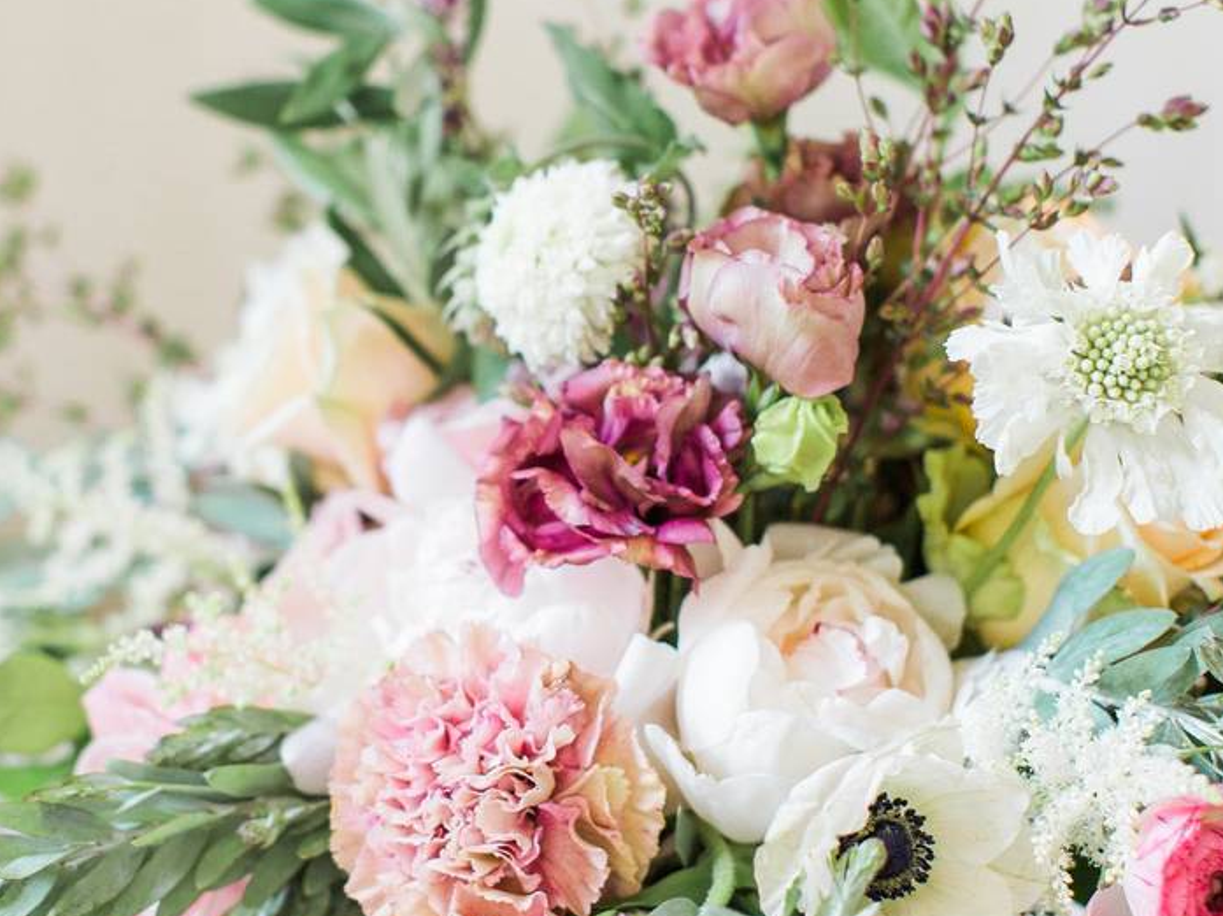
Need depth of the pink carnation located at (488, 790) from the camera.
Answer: 51.5 cm, roughly.
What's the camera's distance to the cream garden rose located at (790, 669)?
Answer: I'd say 53.3 cm.
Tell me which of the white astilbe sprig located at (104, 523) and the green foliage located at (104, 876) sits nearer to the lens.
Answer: The green foliage is closer.
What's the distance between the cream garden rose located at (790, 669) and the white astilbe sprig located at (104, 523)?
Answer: 22.0 cm
